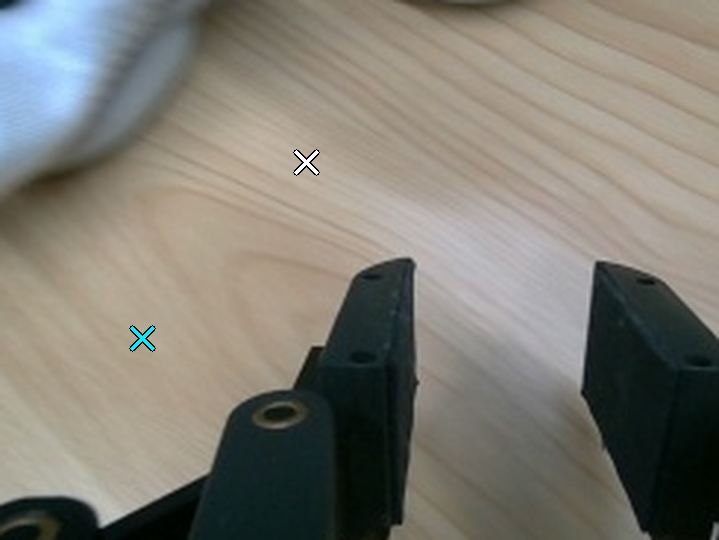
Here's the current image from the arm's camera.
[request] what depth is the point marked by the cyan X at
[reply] 0.137 meters
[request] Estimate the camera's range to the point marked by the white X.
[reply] 0.153 meters
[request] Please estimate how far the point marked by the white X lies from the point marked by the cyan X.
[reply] 0.053 meters
